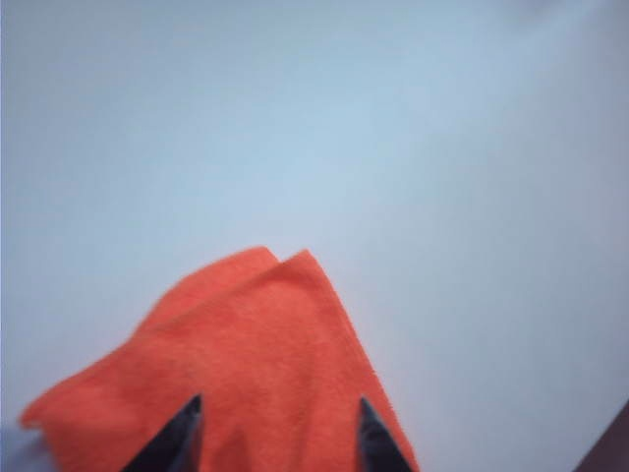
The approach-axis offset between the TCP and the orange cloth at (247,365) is 3.3 in.
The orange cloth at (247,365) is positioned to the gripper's left.
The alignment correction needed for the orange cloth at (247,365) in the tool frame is 1.0 in to the left and 2.7 in down.
